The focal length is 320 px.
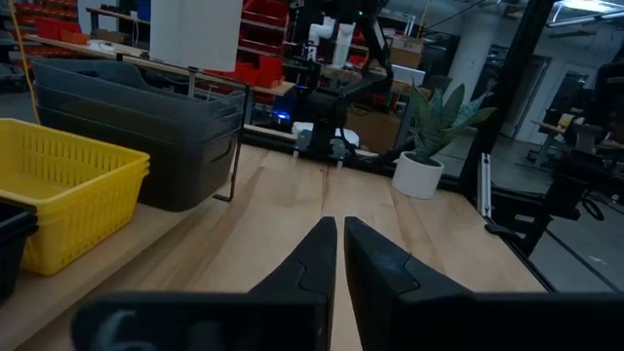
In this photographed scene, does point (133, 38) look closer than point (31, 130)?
No

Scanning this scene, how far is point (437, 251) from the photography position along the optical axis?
0.486 m

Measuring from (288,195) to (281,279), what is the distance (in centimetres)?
49.8

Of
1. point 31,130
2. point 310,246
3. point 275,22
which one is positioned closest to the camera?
point 310,246

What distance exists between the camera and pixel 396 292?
0.198 feet

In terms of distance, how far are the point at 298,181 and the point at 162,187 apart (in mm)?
311

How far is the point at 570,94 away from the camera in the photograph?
423.3 cm

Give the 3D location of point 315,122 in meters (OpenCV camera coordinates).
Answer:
(0.002, -0.135, 0.745)

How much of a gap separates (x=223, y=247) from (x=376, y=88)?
2.050 feet

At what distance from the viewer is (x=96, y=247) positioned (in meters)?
0.269

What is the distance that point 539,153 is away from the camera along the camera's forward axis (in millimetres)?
4094

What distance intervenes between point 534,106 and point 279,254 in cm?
518.7

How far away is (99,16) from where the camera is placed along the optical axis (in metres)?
3.460

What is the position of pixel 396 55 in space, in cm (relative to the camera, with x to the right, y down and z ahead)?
(61.4, -93.4, 235.7)

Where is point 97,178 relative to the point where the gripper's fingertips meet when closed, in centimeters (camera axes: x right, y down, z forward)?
(-17.4, -2.0, 12.6)

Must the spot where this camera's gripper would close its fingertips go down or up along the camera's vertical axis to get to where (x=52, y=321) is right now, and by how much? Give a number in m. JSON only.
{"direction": "down", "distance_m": 0.090}

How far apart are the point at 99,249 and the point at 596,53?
18.860 ft

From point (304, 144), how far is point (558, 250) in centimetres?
270.5

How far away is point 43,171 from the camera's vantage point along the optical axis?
316 millimetres

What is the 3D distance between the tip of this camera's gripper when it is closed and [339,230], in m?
0.380

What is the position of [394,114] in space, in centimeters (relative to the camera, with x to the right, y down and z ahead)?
(67.2, -54.7, 265.1)

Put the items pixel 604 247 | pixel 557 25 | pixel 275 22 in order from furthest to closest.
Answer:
pixel 557 25
pixel 275 22
pixel 604 247

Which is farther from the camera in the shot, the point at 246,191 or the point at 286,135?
the point at 286,135

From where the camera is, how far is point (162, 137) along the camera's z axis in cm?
32.8

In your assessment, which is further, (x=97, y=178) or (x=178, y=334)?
(x=97, y=178)

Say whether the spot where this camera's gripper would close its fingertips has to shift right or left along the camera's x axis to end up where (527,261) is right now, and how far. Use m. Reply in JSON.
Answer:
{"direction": "right", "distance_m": 0.342}

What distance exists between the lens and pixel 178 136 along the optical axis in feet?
1.080
